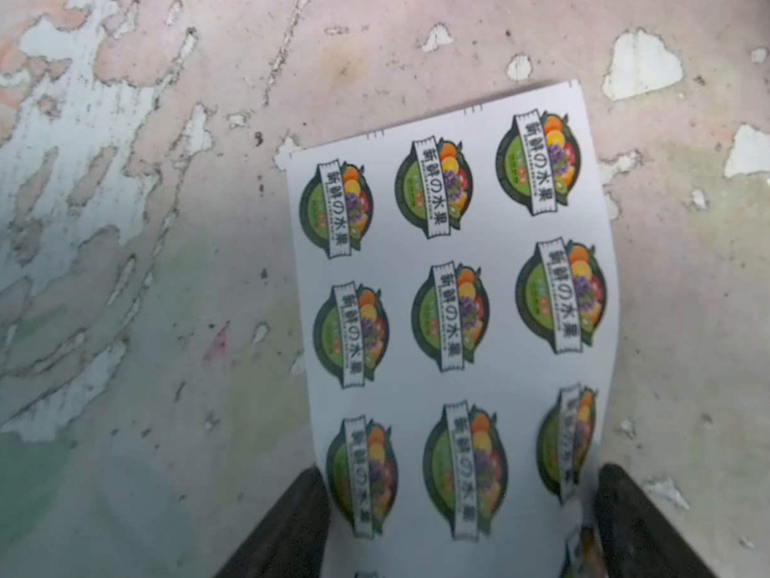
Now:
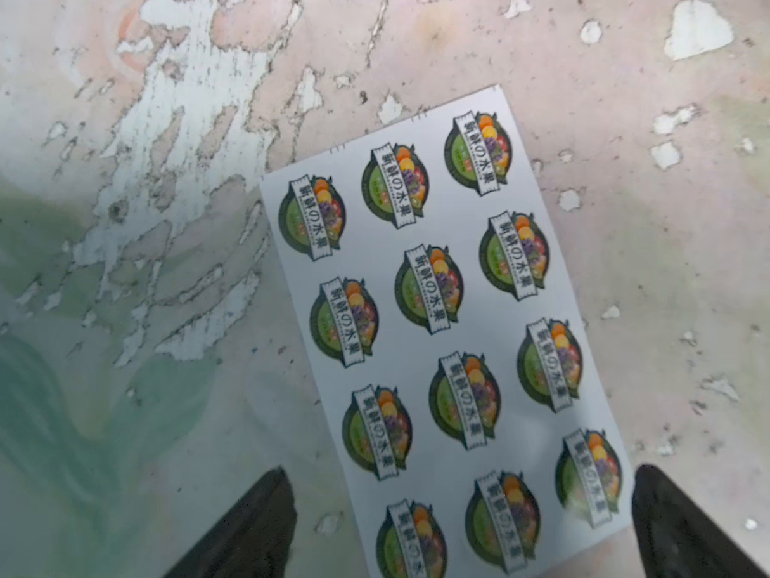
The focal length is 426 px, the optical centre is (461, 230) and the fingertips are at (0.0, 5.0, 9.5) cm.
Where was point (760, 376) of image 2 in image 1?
[712, 477]
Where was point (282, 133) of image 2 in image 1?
[165, 178]
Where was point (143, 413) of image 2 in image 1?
out of view
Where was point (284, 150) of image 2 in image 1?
[166, 198]
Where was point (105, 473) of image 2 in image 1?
out of view
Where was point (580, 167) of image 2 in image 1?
[501, 222]
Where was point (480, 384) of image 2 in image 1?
[379, 464]
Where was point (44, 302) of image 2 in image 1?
out of view
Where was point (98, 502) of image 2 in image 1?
out of view
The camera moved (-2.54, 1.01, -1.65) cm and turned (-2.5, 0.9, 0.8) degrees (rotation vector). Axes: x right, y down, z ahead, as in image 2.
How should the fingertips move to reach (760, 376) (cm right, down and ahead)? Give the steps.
Match in image 1: (712, 477)
Lens distortion: small
Without the rotation = (712, 477) rotated by (2.5, -0.9, -0.8) degrees = (701, 447)
Parallax in y = 447 − 376 = 71 px
Pixels from centre = 447 − 230 = 217 px
Depth = (focal length × move down − pixels from centre × move ahead) / parallax = (426 × 1.01 − 217 × (-1.65)) / 71 = (430.26 − (-358.05)) / 71 = 788.31 / 71 = 11.1 cm
Right of the camera ≈ 7.8 cm
Down from the camera ≈ 3.5 cm
From the fingertips = (right, down, depth) − fingertips = (7.8, 3.5, 11.1) − (0.0, 5.0, 9.5) = (7.8, -1.5, 1.6) cm
Is that point where the fingertips would close? no
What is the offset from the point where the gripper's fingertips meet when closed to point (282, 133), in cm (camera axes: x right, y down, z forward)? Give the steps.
Match in image 1: (165, 178)
Lens distortion: small
Without the rotation = (165, 178) rotated by (2.5, -0.9, -0.8) degrees = (152, 163)
Parallax in x = 152 − 282 = -130 px
Pixels from centre = 152 − 461 = -309 px
Depth = (focal length × move right − pixels from centre × move ahead) / parallax = (426 × (-2.54) − (-309) × (-1.65)) / (-130) = (-1082.04 − 509.85) / (-130) = -1591.89 / (-130) = 12.2 cm
Right of the camera ≈ -5.1 cm
Down from the camera ≈ -2.6 cm
From the fingertips = (right, down, depth) − fingertips = (-5.1, -2.6, 12.2) − (0.0, 5.0, 9.5) = (-5.1, -7.6, 2.7) cm
Is that point where the fingertips would close? no
